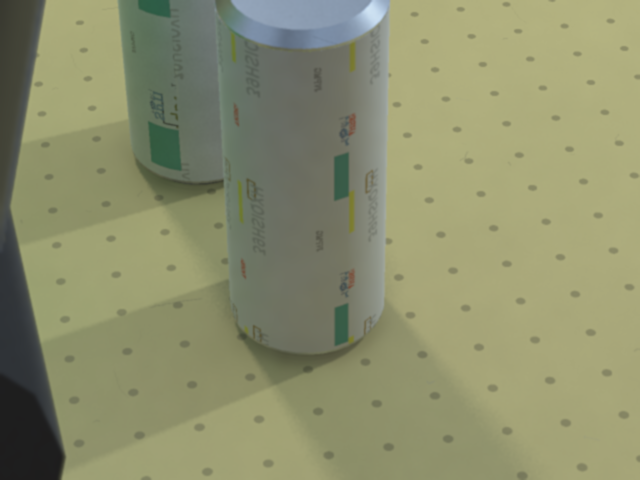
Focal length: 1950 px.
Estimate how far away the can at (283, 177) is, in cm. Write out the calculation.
Actual span: about 5.2 cm
Edge pixels: (224, 177), (386, 177)
Apparent span = 386 - 224 = 162 px
Depth = focal length * actual span / apparent span = 1950 * 5.2 / 162 = 62.6 cm
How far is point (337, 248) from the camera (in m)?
0.624
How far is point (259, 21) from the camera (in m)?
0.574
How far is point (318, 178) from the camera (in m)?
0.603
